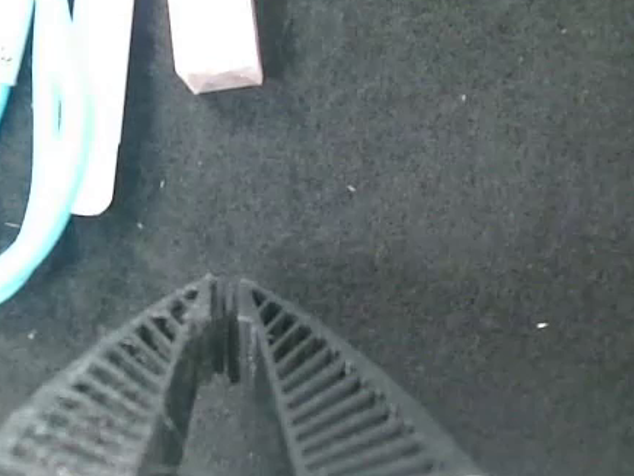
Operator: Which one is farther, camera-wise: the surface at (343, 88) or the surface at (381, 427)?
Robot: the surface at (343, 88)
